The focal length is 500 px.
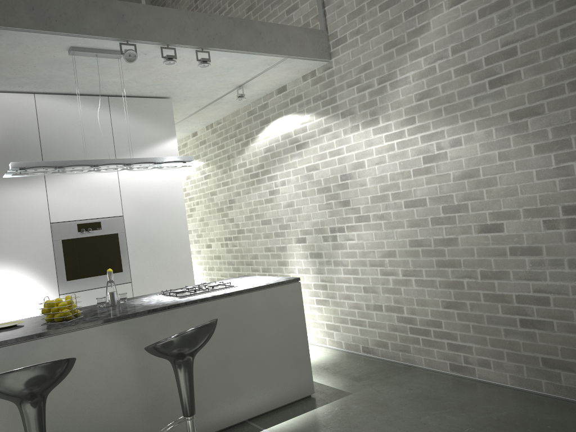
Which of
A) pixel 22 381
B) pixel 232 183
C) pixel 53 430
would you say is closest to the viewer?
pixel 22 381

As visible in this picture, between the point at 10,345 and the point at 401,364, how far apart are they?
127 inches

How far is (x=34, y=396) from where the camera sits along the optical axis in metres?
2.48

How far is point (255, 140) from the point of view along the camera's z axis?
634 cm

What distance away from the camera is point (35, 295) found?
4694mm

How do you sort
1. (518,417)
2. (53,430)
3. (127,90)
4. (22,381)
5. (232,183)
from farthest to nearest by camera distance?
(232,183) → (127,90) → (518,417) → (53,430) → (22,381)

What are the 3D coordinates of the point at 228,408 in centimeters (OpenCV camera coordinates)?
(-43, 141, 365)

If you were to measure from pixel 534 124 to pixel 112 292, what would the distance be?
10.7ft

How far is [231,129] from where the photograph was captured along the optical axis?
268 inches

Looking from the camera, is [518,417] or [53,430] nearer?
[53,430]

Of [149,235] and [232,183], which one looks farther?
[232,183]

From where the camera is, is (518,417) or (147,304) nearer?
(518,417)

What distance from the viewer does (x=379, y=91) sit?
4526 mm

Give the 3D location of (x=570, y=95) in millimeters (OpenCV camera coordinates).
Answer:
(1811, -770, 3197)

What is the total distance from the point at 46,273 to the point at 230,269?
113 inches

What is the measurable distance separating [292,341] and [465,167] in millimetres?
1938

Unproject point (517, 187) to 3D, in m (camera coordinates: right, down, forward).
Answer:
(1.63, -0.21, 3.55)

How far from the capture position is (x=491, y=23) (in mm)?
3586

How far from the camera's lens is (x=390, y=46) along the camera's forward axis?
4.37 m

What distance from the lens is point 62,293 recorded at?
190 inches

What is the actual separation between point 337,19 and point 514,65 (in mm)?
1987

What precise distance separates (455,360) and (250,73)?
3.35 m

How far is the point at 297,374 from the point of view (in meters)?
4.02
